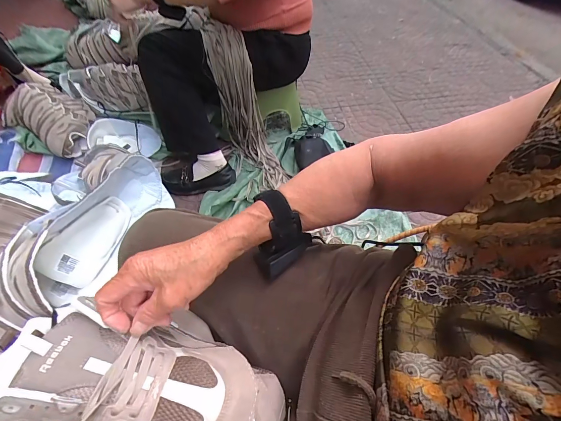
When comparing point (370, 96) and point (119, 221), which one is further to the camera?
point (370, 96)

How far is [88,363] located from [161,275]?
0.112m

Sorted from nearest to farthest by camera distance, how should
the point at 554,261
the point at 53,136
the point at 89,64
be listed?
1. the point at 554,261
2. the point at 53,136
3. the point at 89,64

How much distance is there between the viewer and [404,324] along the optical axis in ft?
0.758

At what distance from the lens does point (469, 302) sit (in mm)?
209

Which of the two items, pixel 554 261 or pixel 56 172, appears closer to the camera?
pixel 554 261

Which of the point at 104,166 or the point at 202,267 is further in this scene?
the point at 104,166

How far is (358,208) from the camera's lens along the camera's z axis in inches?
13.48

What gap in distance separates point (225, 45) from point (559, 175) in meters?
0.863

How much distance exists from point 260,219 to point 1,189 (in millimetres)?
935

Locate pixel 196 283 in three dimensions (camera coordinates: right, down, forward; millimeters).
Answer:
(-77, 67, 278)

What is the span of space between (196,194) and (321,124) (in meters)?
0.561

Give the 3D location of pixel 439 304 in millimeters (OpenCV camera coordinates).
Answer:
(122, 72, 233)

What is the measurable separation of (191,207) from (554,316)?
3.075 ft

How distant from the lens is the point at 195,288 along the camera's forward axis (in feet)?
0.912

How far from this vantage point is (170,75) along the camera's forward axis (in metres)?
0.855

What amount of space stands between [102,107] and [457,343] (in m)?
1.445

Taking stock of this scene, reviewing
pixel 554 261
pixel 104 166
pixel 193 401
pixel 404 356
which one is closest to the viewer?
pixel 554 261

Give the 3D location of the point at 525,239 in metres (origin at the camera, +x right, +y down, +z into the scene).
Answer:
(0.163, 0.019, 0.203)

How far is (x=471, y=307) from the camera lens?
0.202 meters

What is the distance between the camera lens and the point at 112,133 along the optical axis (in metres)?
1.106

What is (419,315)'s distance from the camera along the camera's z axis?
0.763ft

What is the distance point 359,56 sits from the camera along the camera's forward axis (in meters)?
1.723
